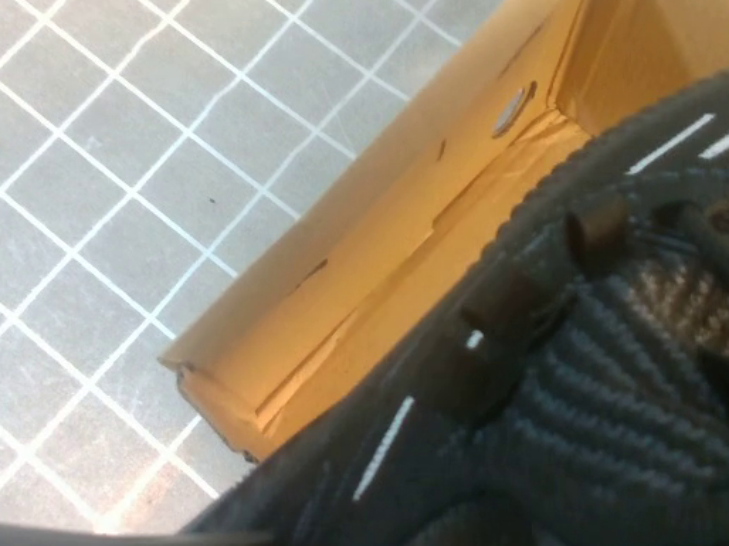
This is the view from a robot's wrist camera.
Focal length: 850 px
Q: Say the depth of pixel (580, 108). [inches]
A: 15.2
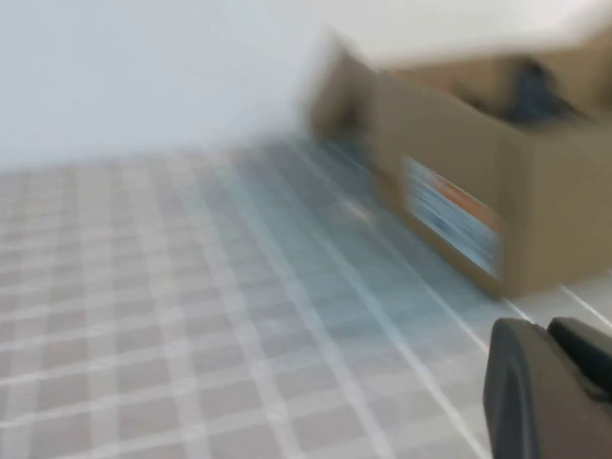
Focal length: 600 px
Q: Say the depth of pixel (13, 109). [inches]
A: 26.7
